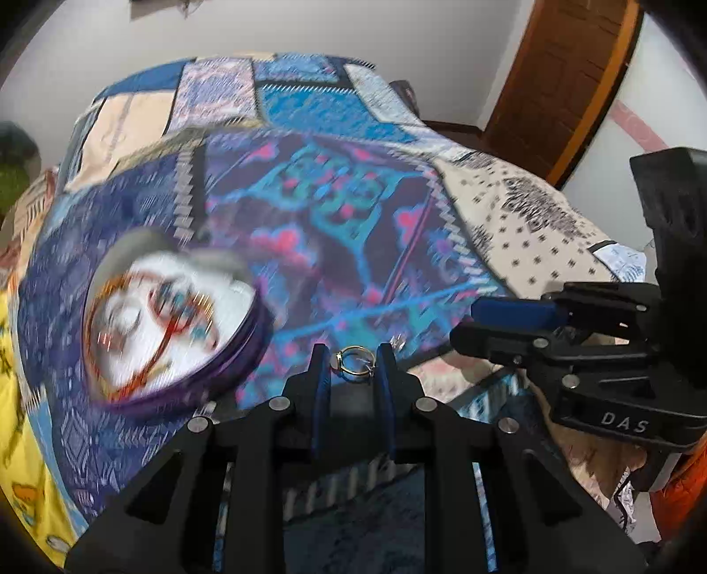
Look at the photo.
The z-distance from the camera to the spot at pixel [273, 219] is 168 millimeters.
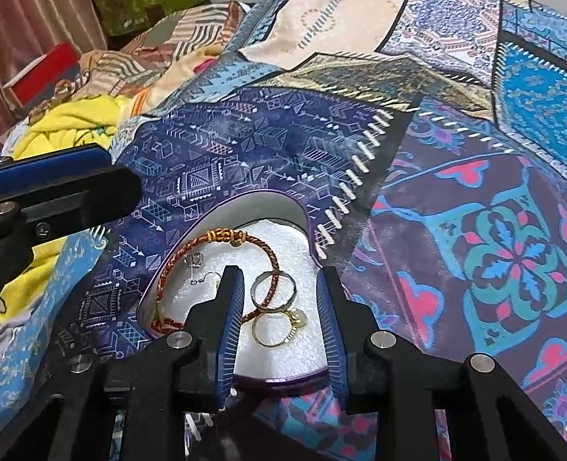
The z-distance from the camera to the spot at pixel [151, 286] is 152 millimeters.
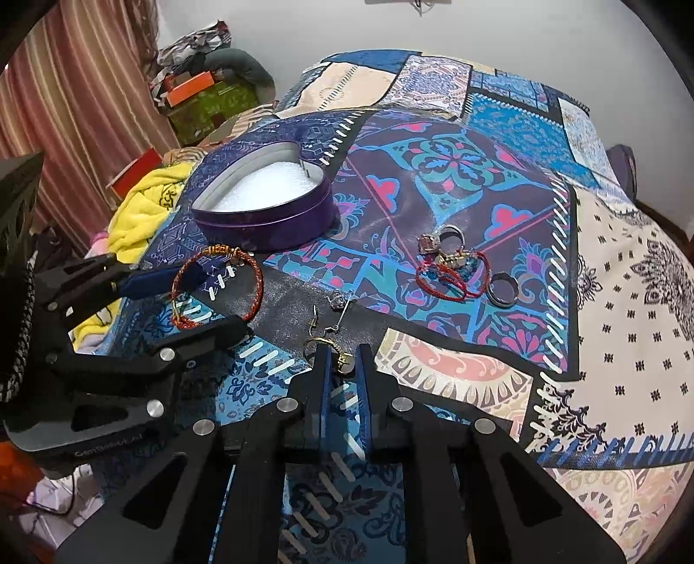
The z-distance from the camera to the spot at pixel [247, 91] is 1306 millimeters.
